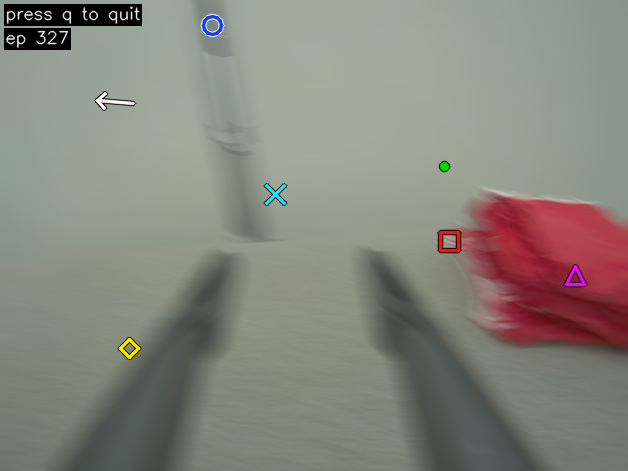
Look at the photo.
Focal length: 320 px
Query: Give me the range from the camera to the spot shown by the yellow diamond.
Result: 11 inches
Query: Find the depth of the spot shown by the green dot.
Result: 28 inches
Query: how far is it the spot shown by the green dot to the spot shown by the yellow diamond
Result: 27 inches
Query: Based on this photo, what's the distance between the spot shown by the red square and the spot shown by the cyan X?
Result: 17 inches
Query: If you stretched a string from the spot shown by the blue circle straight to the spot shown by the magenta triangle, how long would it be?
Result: 28 inches
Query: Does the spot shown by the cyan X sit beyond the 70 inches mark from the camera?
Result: no
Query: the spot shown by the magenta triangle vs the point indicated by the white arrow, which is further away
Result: the point indicated by the white arrow
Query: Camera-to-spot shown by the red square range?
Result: 17 inches
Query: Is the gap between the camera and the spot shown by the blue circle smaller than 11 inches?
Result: no
